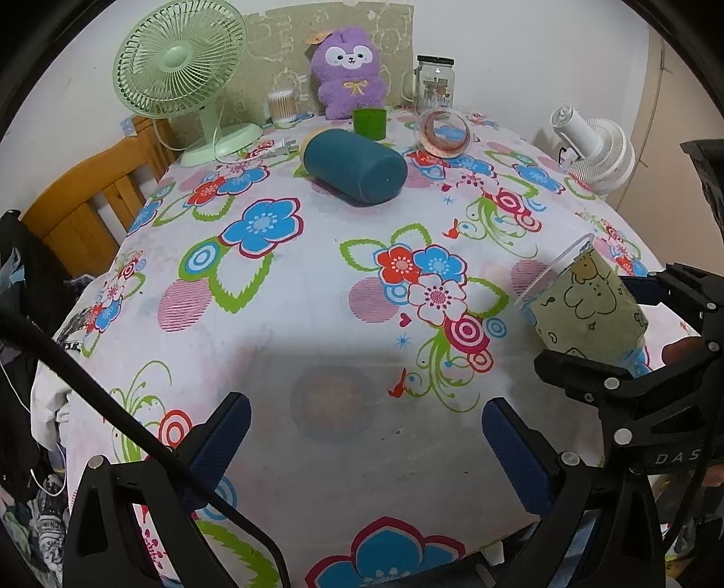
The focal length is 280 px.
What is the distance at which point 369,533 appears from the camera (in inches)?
4.13

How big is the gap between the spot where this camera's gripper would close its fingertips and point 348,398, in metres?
0.022

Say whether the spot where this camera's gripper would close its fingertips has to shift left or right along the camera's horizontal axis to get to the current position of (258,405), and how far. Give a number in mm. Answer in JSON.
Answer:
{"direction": "left", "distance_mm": 61}

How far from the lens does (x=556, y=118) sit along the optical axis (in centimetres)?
48.6

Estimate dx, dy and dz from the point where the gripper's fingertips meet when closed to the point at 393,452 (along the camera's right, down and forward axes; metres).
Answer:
(0.015, 0.035, -0.001)

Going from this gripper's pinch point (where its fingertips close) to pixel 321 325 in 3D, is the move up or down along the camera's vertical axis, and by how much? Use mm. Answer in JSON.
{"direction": "up", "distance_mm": 28}

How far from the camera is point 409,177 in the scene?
0.283m

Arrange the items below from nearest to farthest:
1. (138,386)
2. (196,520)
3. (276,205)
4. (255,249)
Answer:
(196,520), (138,386), (255,249), (276,205)

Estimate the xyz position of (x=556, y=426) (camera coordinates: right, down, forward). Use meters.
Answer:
(0.115, 0.066, 0.128)

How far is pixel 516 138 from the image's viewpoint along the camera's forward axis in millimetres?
409

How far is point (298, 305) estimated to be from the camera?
7.33 inches

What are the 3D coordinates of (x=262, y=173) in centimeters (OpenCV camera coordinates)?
(-13.3, -18.5, 31.2)

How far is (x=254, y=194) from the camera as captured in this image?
0.280 meters

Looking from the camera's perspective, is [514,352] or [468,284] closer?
[514,352]

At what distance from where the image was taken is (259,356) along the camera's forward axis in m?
0.165

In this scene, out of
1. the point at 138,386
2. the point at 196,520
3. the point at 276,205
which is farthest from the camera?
the point at 276,205

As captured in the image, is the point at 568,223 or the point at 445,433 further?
the point at 568,223

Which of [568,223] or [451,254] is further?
[568,223]

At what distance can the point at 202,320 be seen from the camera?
18.2 cm

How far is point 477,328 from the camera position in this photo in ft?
0.559

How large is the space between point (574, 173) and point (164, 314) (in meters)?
0.955

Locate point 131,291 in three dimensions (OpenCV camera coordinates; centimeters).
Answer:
(-23.3, -2.4, 20.6)

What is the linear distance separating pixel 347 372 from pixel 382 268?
0.277 feet

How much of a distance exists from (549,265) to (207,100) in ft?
1.673

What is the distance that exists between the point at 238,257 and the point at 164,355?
4.08 inches

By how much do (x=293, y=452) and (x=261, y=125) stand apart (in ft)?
2.071

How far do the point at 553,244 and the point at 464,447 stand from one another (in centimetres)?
21.0
